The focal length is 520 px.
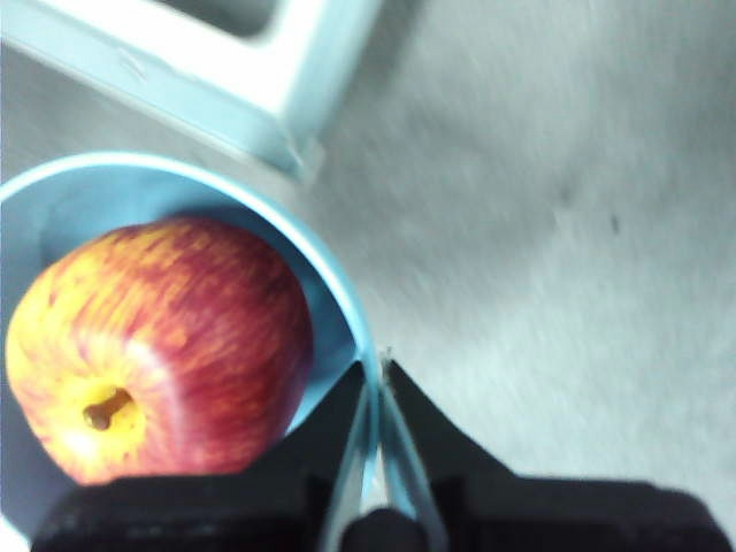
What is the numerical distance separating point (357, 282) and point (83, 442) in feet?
0.498

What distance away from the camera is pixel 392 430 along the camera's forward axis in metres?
0.100

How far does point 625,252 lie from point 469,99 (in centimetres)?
10.1

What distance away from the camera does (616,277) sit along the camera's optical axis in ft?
0.790

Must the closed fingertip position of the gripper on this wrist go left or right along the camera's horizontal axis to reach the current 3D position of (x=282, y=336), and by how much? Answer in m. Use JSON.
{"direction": "left", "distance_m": 0.025}

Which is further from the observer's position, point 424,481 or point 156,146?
point 156,146

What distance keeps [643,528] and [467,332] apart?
204mm

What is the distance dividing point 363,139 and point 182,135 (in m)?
0.097

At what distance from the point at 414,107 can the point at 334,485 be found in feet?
0.681

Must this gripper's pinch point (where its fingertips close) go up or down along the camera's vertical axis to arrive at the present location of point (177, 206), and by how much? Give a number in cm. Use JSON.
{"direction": "up", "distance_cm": 4.7}

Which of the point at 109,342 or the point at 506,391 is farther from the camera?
the point at 506,391

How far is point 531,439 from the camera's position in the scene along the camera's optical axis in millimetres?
256

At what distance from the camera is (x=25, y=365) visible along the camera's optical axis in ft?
0.425

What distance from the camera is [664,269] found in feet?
0.776

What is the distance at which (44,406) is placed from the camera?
0.133 m

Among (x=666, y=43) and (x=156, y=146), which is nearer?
(x=666, y=43)

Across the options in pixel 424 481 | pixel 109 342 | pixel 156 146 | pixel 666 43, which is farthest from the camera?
pixel 156 146

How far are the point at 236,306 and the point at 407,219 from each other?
139 mm

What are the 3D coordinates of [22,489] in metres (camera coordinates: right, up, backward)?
(-0.106, -0.064, -0.154)

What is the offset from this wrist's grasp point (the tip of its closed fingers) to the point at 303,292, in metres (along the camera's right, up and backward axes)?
(-0.023, 0.020, -0.024)

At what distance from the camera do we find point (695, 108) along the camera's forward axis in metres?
0.227

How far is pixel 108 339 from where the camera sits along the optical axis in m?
0.120

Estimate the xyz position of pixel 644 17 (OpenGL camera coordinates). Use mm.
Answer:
(117, 112, -227)

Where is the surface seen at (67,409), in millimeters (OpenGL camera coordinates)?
(-78, -34, -132)

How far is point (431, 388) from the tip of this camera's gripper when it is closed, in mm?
136

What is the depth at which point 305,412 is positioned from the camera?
0.167 m

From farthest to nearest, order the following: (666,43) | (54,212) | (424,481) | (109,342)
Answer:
(666,43)
(54,212)
(109,342)
(424,481)
